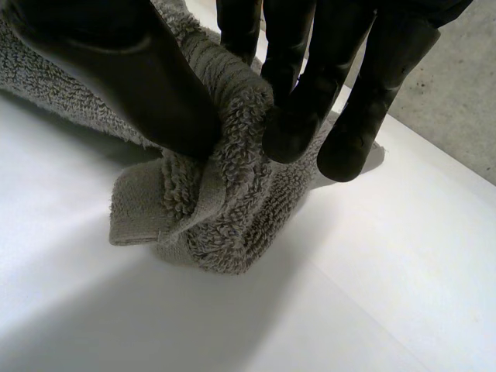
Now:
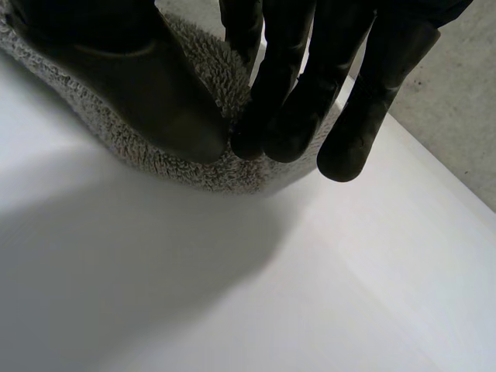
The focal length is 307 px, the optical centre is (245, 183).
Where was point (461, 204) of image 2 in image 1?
[485, 204]
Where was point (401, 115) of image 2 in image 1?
[408, 119]
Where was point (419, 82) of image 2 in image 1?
[422, 84]
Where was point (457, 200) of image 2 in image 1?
[480, 201]
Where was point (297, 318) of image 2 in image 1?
[295, 361]
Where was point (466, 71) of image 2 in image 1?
[469, 67]
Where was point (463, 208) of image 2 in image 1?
[487, 209]
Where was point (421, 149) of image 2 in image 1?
[435, 152]
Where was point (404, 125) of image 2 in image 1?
[414, 129]
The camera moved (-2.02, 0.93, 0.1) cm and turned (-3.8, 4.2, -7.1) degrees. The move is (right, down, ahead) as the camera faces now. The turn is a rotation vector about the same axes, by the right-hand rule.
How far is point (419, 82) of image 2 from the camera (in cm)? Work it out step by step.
In image 1: (422, 84)
Lens distortion: small
Without the rotation = (422, 84) rotated by (3.8, -4.2, 7.1) degrees = (408, 87)
Shift in x = 408 - 419 = -11 px
Pixels from centre = 408 - 245 = 163 px
Depth = (focal length * move right - pixels from centre * move ahead) / shift = (307 * (-2.02) - 163 * 0.1) / (-11) = (-620.14 - 16.3) / (-11) = -636.44 / (-11) = 57.9 cm
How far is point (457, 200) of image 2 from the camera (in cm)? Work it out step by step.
In image 1: (480, 201)
Lens distortion: small
Without the rotation = (480, 201) rotated by (3.8, -4.2, 7.1) degrees = (443, 206)
Shift in x = 443 - 457 = -14 px
Pixels from centre = 443 - 245 = 198 px
Depth = (focal length * move right - pixels from centre * move ahead) / shift = (307 * (-2.02) - 198 * 0.1) / (-14) = (-620.14 - 19.8) / (-14) = -639.94 / (-14) = 45.7 cm
